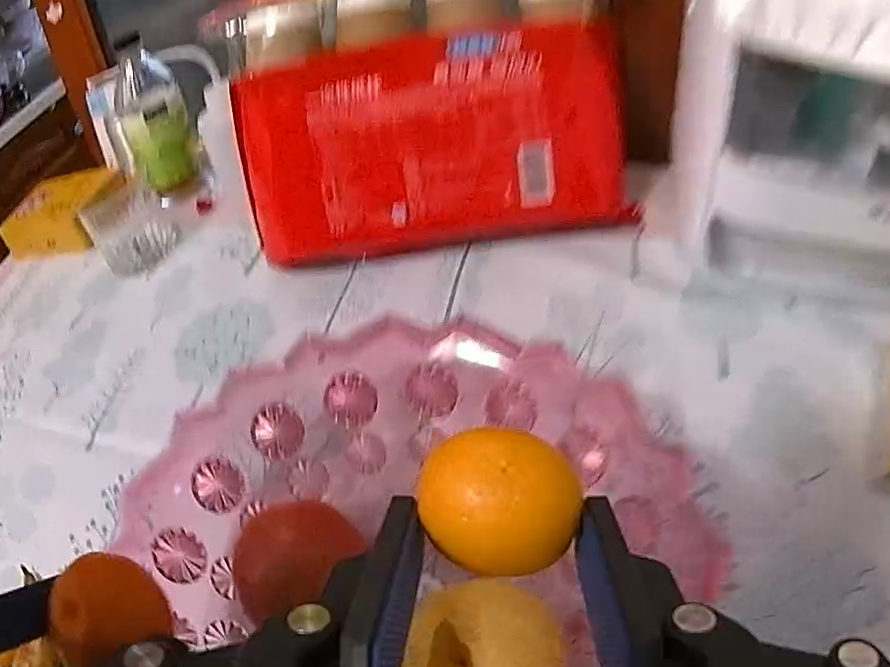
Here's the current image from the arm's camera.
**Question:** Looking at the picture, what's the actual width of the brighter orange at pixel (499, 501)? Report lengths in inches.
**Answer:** ~1.3 inches.

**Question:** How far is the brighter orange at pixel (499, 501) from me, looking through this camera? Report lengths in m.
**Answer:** ~0.105 metres.

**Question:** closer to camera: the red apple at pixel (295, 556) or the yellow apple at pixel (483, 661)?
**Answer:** The yellow apple.

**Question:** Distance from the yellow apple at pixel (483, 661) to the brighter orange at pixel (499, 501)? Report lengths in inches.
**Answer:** ~4.4 inches.

